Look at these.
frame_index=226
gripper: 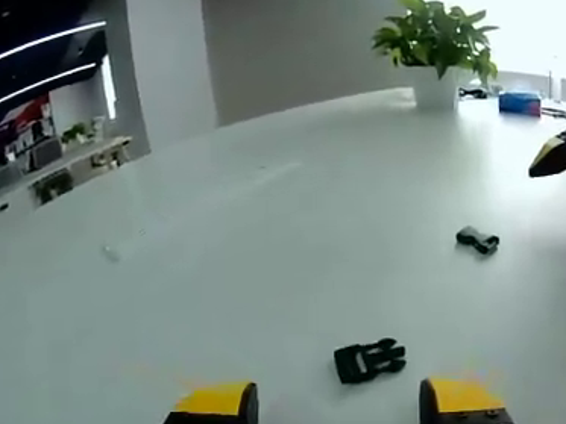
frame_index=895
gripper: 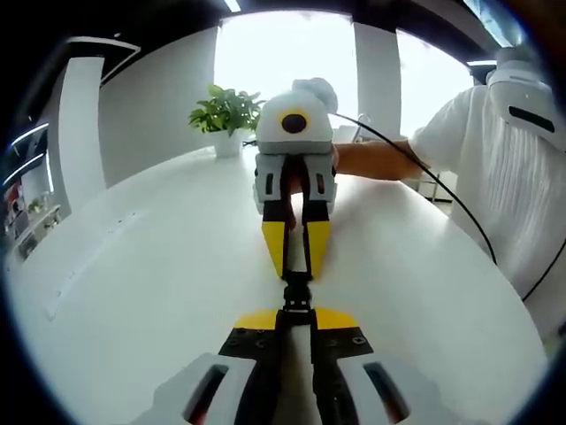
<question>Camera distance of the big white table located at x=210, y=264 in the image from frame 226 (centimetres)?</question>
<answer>Around 25.4 cm.</answer>
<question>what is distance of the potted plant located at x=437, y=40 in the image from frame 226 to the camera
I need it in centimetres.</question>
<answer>Around 70.5 cm.</answer>
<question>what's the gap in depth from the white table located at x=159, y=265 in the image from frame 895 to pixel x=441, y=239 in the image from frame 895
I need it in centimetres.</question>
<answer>Around 3.5 cm.</answer>
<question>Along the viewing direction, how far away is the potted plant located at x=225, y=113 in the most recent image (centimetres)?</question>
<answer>Around 67.2 cm.</answer>
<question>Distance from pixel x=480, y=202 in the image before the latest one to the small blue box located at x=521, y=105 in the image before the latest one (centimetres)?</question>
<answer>Around 71.2 cm.</answer>
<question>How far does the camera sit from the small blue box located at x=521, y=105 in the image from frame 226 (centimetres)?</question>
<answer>Around 69.5 cm.</answer>
